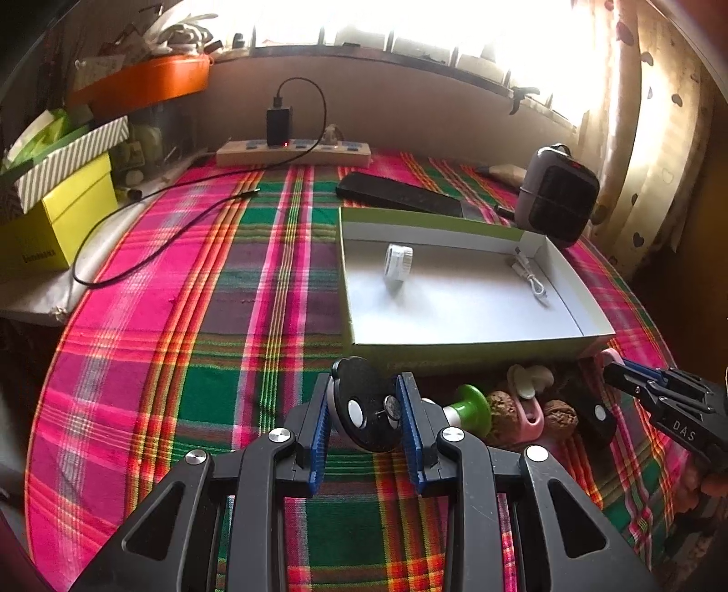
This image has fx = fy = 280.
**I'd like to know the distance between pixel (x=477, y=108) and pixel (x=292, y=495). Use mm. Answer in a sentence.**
The 3D distance between pixel (x=477, y=108) and pixel (x=292, y=495) comes to 695 mm.

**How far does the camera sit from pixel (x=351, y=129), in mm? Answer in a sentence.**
In camera coordinates, pixel (x=351, y=129) has a depth of 495 mm.

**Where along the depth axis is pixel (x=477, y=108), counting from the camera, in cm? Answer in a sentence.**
From the lens, pixel (x=477, y=108) is about 46.7 cm away.

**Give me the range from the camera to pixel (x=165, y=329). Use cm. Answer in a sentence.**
Seen from the camera, pixel (x=165, y=329) lies at a depth of 16.7 cm.

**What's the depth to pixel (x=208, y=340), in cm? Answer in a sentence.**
From the lens, pixel (x=208, y=340) is about 16.8 cm away.

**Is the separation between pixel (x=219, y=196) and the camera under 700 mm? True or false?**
true

